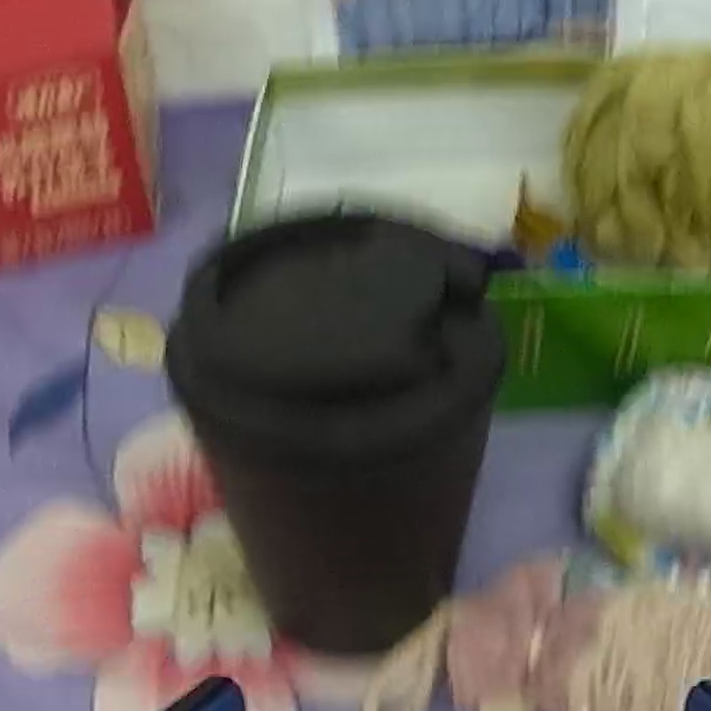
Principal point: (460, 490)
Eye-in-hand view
### Express the location of the black cup relative to the camera as a 3D vector in meters, with the axes being x right, y up, z backward.
(-0.032, 0.028, -0.190)

